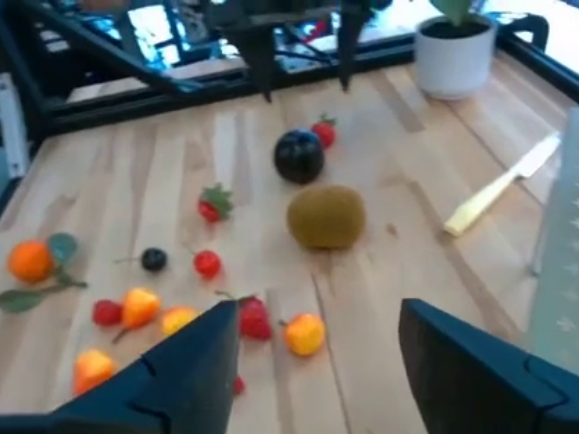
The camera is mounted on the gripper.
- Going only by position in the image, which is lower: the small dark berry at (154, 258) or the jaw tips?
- The jaw tips.
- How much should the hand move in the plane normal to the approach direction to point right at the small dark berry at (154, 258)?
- 5.3 in to the left; 4.1 in down.
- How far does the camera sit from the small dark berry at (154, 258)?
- About 16.8 in.
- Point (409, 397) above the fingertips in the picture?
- No.
